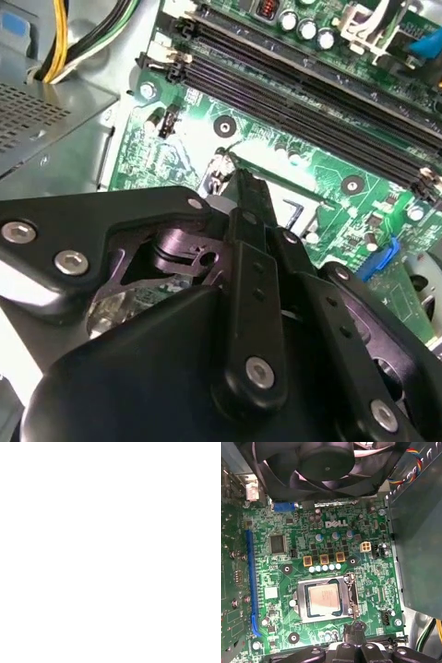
is the grey metal box at (441,534) nearer to camera compared to the black fan at (317,465)
True or false?
false
What's the camera's distance to the cpu at (325,598)?
about 199 mm
Which one's further back, the spot at pixel (378,550) or the spot at pixel (233,535)?
the spot at pixel (378,550)
Checking: how far is the spot at pixel (326,606) from my camera right now?
about 198 mm
If you measured from the camera, would the green motherboard at (276,515) or the spot at pixel (417,491) be closer?
the spot at pixel (417,491)
